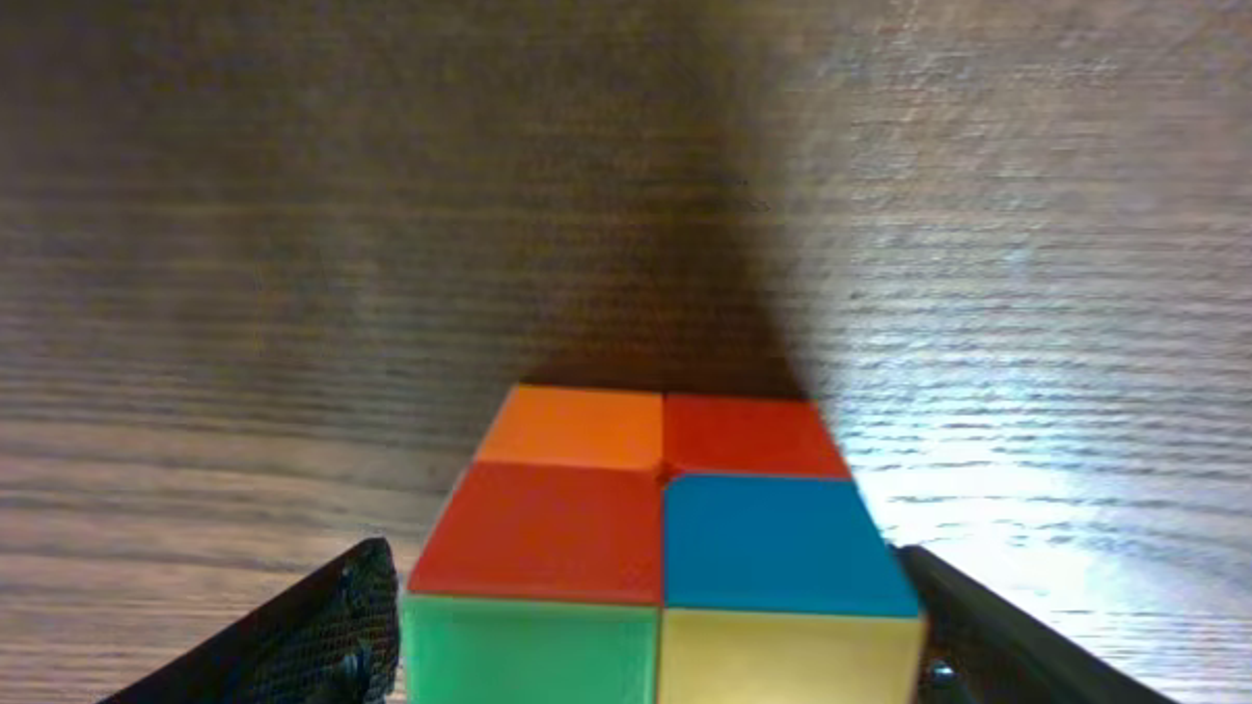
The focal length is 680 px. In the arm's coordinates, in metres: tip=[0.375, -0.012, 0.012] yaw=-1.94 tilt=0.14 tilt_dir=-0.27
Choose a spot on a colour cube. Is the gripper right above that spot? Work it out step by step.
Colour cube: at (659, 570)
Going straight down, the gripper lands at: (647, 492)
Error right in the picture ≈ 0.002 m
Error up in the picture ≈ 0.018 m (measured parallel to the ground, though from here the point appears below the landing spot)
Picture right, in the arm's axes = (cos(yaw), sin(yaw)) = (cos(-1.94), sin(-1.94)) = (-0.361, -0.933)
Picture up, in the arm's axes = (-sin(yaw), cos(yaw)) = (0.933, -0.361)
Move = error right · picture right + error up · picture up = 0.002 · (-0.361, -0.933) + 0.018 · (0.933, -0.361) = (0.016, -0.008) m
Goal = tip + move = (0.375, -0.012) + (0.016, -0.008) = (0.391, -0.020) m
Distance to move = √(0.016² + (-0.008)²) = 0.018 m
Lined up (within 0.02 m)? 0.018 < 0.02, so yes
